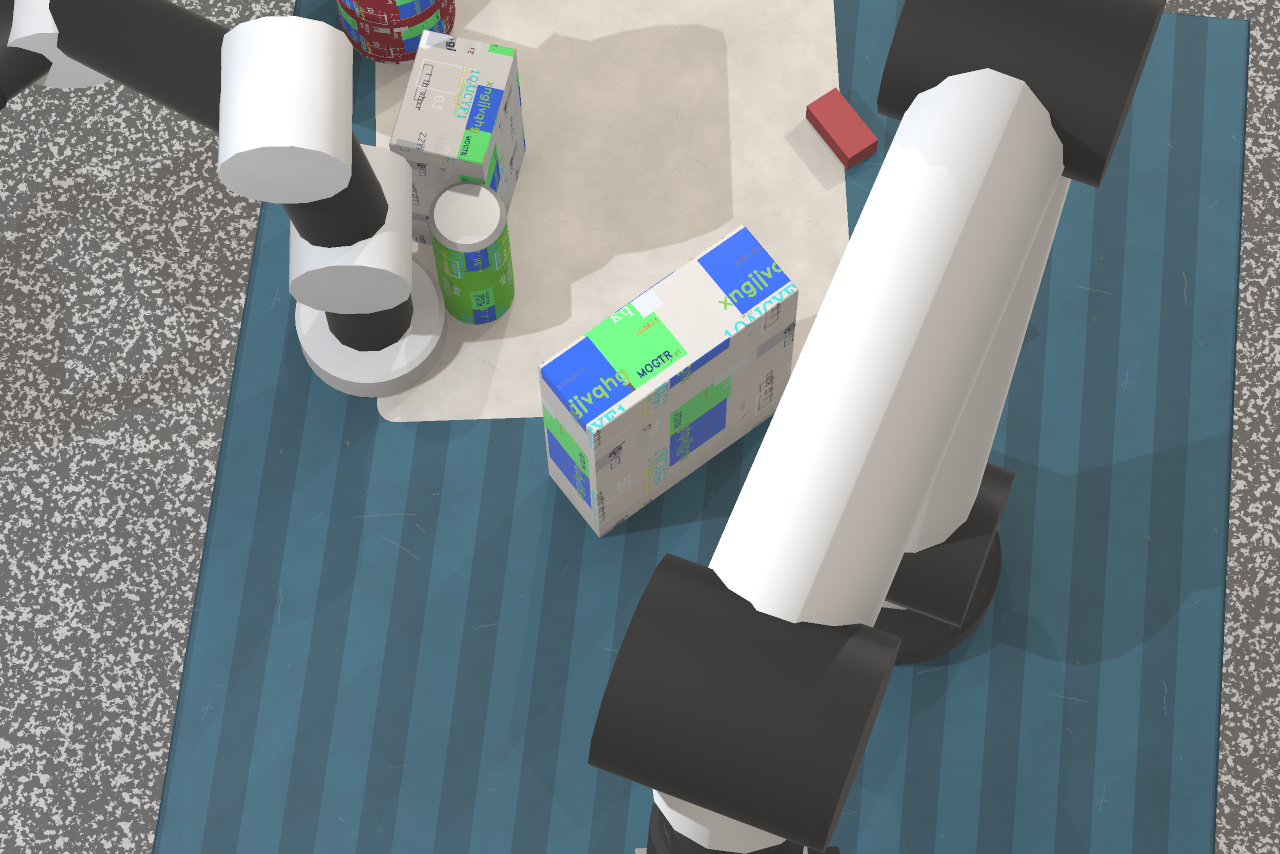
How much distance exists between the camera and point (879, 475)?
4.822 feet

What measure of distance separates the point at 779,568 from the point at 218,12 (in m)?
1.949

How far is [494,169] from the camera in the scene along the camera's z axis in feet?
7.032

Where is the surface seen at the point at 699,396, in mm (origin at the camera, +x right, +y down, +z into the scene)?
(39, -20, 2048)

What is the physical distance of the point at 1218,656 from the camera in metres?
2.124

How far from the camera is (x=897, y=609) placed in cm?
210.1

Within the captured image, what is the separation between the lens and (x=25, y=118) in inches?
126.89

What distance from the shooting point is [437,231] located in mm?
2097

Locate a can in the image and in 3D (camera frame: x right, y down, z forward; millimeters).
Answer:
[472,252], at (-113, -118, 2096)

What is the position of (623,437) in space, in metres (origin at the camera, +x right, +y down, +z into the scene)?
(-0.011, 0.007, 2.013)

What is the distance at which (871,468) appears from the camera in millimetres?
1468

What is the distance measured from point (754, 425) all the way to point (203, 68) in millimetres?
494

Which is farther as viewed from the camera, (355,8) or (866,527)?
(355,8)

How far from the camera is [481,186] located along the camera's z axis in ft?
6.918

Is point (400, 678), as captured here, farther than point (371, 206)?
Yes

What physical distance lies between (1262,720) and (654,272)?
40.57 inches

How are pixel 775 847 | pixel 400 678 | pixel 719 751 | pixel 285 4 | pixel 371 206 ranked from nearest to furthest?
pixel 719 751 < pixel 775 847 < pixel 371 206 < pixel 400 678 < pixel 285 4

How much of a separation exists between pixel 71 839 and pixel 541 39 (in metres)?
1.049

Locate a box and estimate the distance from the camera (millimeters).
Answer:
(668,380), 1982 millimeters
